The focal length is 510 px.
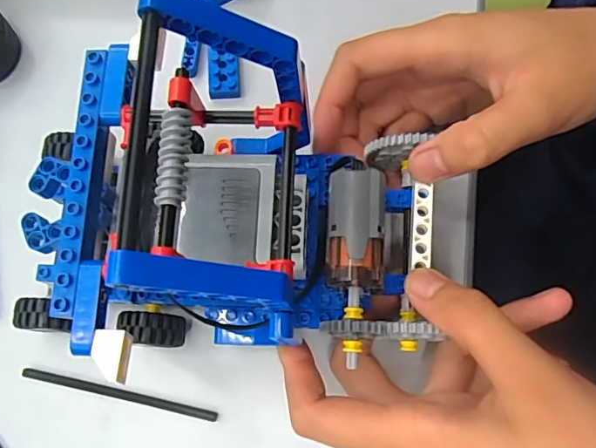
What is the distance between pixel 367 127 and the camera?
10.10 inches

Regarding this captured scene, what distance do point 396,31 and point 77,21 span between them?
181 mm

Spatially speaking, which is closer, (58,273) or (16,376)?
(58,273)

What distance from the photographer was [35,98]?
0.272m

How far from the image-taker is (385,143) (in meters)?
0.221

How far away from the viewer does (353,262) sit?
0.637ft

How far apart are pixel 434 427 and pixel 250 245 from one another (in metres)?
0.091

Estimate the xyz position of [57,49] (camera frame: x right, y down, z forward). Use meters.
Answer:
(-0.134, -0.097, 0.281)

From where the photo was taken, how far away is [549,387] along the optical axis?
166 mm

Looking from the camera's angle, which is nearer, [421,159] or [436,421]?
[436,421]

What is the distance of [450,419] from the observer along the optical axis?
0.175m

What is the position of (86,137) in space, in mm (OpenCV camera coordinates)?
(-73, -30, 174)

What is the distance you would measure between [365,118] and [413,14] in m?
0.169

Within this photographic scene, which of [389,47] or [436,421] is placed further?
[389,47]

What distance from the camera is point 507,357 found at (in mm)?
173

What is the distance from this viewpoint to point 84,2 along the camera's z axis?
0.289m

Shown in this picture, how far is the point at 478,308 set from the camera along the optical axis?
0.601 feet

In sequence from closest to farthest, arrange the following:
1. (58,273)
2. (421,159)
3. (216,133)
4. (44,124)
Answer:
(58,273) → (421,159) → (216,133) → (44,124)

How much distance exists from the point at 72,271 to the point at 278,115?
8.5cm

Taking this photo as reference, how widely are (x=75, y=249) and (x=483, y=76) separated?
172 millimetres

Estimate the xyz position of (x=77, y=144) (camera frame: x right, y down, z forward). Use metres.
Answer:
(-0.076, -0.027, 0.172)

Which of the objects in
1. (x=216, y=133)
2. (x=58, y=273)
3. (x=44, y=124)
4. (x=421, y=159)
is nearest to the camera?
(x=58, y=273)

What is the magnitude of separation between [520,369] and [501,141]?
8.4cm
